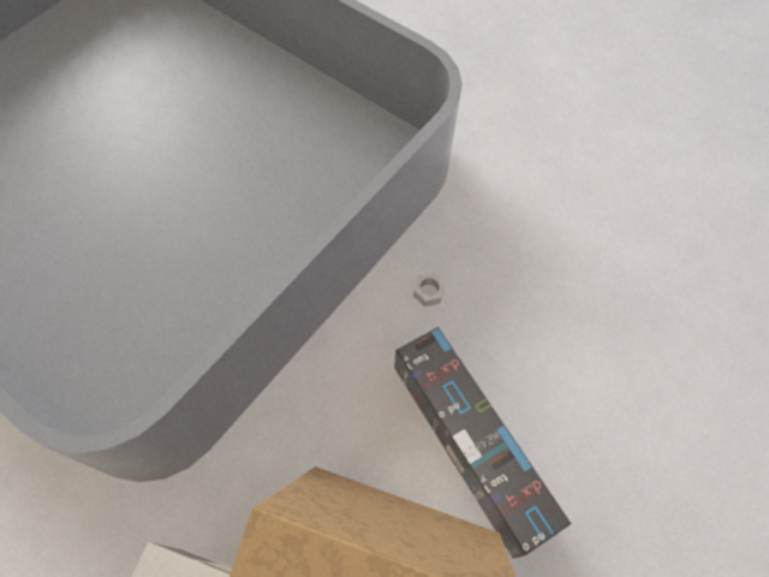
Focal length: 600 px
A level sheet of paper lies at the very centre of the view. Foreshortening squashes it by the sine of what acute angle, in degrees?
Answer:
63
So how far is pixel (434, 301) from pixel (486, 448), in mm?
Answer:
74
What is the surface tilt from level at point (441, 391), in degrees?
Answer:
0
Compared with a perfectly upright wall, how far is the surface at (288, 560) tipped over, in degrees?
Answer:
71
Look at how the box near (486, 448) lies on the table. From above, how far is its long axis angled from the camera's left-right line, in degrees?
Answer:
60
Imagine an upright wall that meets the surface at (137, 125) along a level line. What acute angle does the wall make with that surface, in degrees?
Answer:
90
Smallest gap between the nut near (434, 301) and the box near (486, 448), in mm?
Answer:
19
